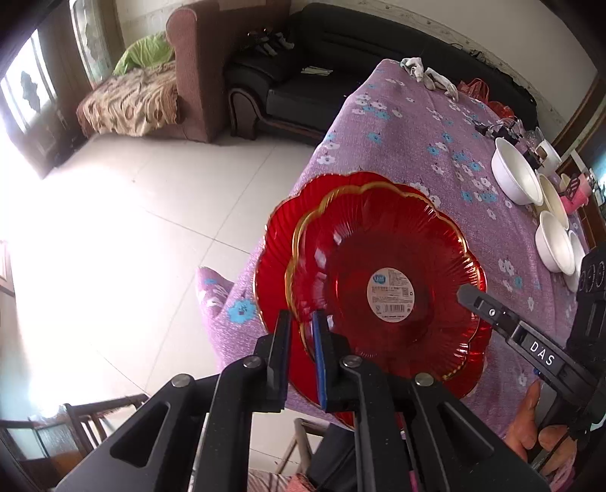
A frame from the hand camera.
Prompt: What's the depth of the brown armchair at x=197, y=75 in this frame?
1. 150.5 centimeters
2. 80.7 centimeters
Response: 2

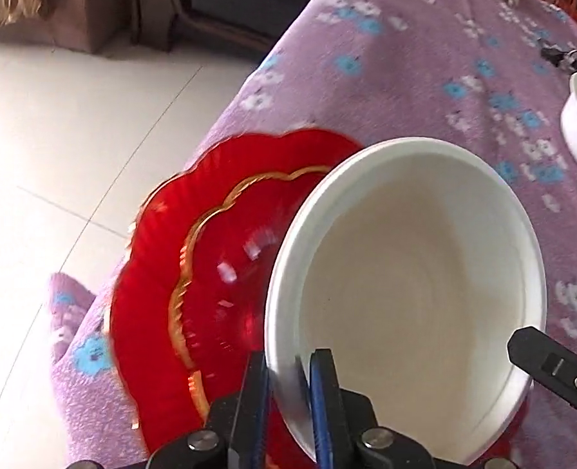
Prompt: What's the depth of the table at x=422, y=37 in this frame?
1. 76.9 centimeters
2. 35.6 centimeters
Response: 2

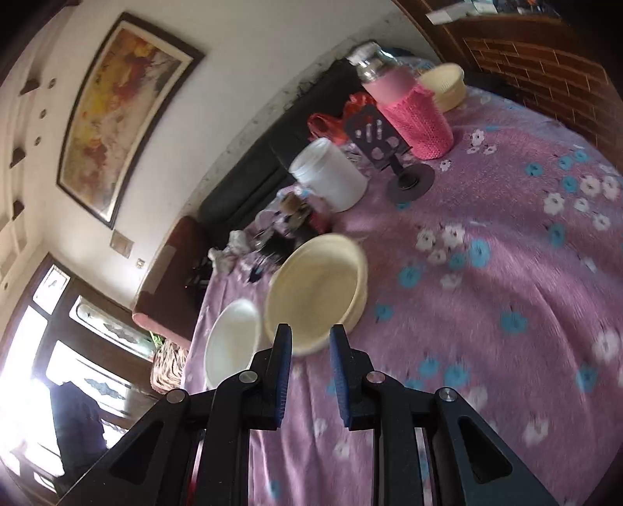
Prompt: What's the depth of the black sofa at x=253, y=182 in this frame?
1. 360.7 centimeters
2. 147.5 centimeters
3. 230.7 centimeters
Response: 2

